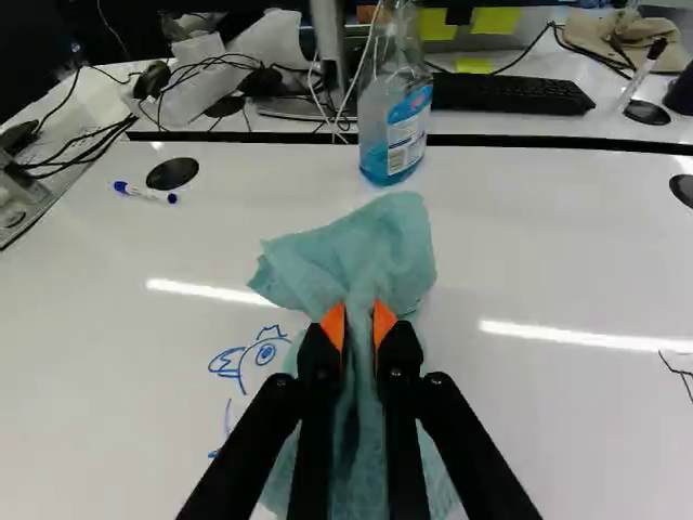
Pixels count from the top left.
Question: Compute the depth of point (94, 468) in camera coordinates. Use cm.
Answer: 22.0 cm

Question: Compute the depth of point (121, 118) in camera coordinates. Use cm.
Answer: 59.9 cm

Question: Compute the depth of point (195, 343) in camera coordinates. Use cm.
Answer: 28.0 cm

Question: Compute the depth of point (445, 351) in camera coordinates. Use cm.
Answer: 25.7 cm

Question: Compute the depth of point (322, 332) in camera coordinates. Use cm.
Answer: 14.1 cm

Question: Compute the depth of point (145, 153) in camera coordinates. Use cm.
Answer: 49.4 cm

Question: Report the point-to-point distance between point (121, 118) and point (322, 332). Use cm.
Answer: 80.6 cm

